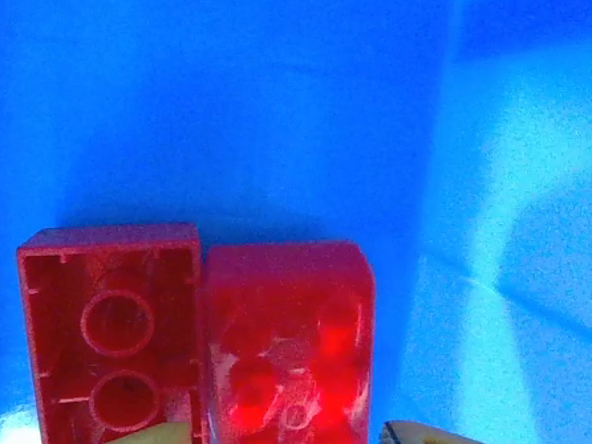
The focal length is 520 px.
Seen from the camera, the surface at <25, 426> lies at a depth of 115 mm.
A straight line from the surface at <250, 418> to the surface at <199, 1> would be 83 mm long.
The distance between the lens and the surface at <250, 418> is 96 mm.
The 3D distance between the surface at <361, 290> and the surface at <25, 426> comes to 84 mm.
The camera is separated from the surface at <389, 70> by 119 mm.
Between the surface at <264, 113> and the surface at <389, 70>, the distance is 30 mm.
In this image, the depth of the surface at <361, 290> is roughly 98 mm.
